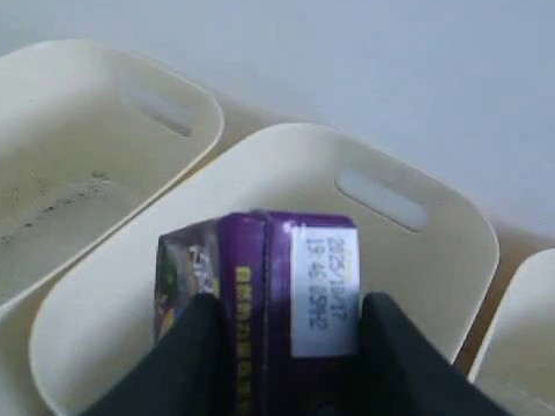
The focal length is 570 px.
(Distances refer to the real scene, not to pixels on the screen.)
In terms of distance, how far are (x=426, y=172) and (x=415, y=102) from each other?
0.049m

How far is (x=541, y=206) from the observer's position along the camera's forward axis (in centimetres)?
35.2

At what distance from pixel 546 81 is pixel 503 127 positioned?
3.9 cm

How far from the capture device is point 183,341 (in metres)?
0.092

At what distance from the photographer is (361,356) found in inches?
3.93

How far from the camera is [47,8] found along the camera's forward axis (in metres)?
0.521

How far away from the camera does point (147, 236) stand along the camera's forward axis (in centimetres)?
33.1

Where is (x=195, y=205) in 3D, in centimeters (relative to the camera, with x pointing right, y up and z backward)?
(-5.2, 0.2, -36.7)

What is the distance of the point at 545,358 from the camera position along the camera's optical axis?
1.302ft

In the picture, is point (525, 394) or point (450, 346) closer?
point (450, 346)

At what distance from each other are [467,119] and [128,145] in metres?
0.289

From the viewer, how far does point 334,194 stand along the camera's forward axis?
43.2 cm

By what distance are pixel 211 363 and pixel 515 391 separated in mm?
392

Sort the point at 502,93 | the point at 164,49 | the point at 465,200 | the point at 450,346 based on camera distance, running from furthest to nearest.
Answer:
the point at 164,49
the point at 465,200
the point at 502,93
the point at 450,346

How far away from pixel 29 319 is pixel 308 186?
217 mm

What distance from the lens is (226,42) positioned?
16.68 inches

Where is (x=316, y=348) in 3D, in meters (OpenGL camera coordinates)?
(0.007, -0.024, -0.097)

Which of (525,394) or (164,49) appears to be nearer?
(525,394)

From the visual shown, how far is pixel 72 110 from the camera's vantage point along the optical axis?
48.4 centimetres

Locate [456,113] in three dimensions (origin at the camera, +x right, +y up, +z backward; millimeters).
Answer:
(111, 58, -348)

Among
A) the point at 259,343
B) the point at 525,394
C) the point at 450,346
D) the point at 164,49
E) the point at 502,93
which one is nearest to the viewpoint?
the point at 259,343

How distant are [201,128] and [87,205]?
157mm

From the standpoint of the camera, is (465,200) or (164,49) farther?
(164,49)
